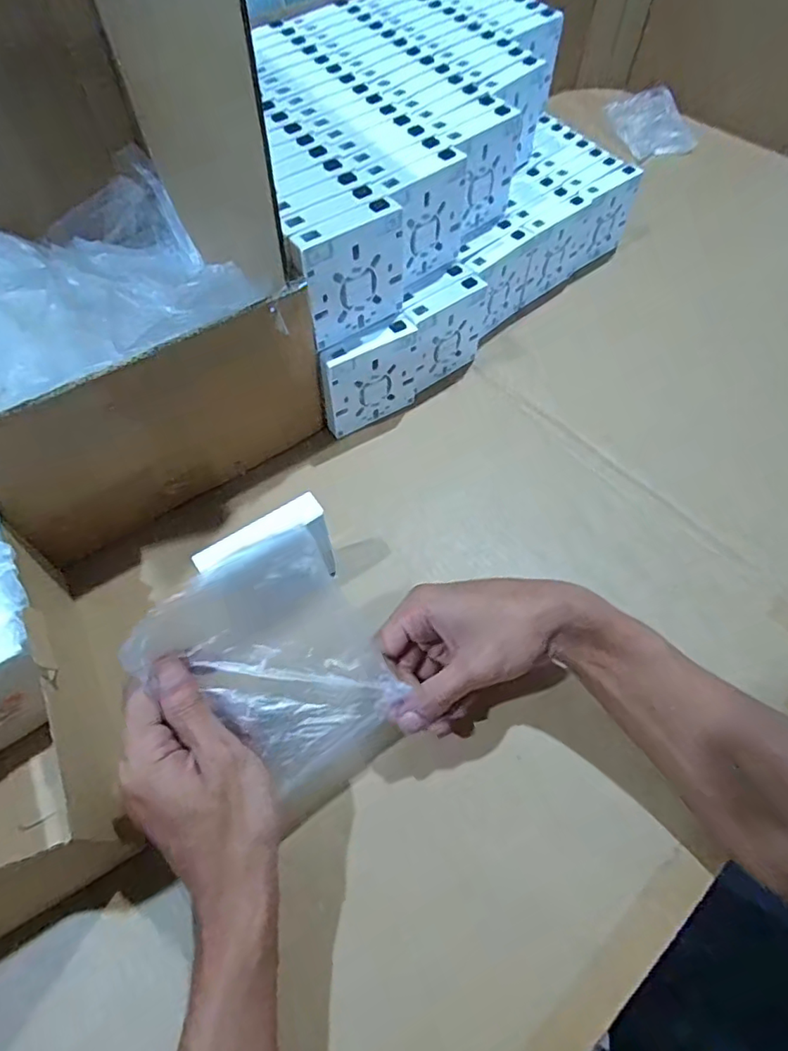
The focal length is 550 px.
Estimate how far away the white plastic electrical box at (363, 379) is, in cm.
48.1
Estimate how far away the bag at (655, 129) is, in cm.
76.5
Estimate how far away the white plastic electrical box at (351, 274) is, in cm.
41.9
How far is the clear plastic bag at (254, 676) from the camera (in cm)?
31.3
